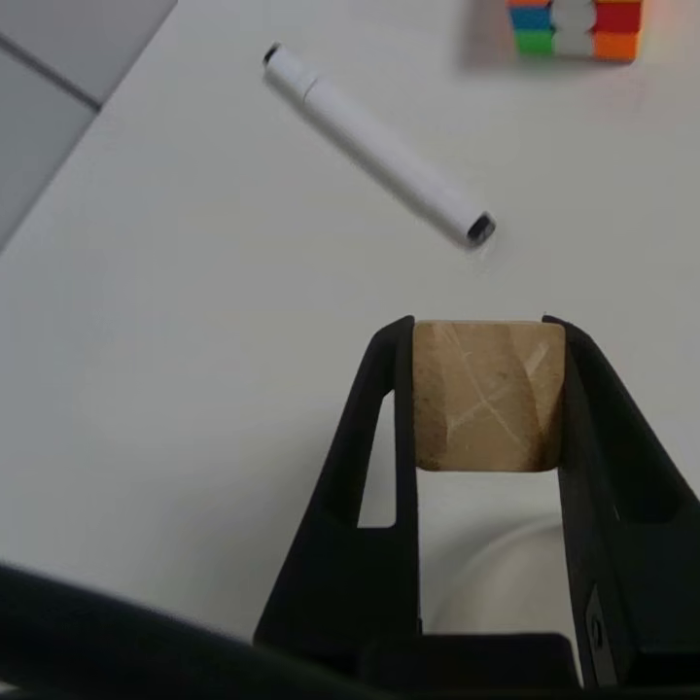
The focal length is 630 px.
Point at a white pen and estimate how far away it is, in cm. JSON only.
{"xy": [437, 197], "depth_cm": 28.6}
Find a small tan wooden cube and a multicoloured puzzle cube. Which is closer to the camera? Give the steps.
Small tan wooden cube: at (489, 366), depth ≈ 10.6 cm
Multicoloured puzzle cube: at (597, 35), depth ≈ 26.9 cm
Depths: 10.6 < 26.9
Closer: small tan wooden cube
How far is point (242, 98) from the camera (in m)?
0.342
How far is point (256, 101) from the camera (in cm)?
33.8
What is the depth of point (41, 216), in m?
0.372
